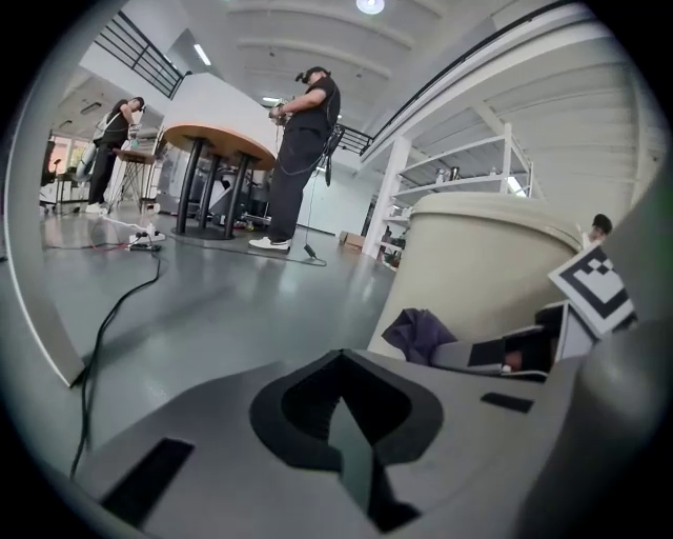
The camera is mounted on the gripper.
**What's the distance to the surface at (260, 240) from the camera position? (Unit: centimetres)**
114 centimetres

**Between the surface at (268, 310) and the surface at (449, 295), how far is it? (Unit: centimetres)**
47 centimetres

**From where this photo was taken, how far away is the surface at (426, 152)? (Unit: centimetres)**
277 centimetres

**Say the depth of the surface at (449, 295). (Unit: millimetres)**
201 millimetres

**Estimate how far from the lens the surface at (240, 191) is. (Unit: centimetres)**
113 centimetres

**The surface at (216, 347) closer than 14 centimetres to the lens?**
nope

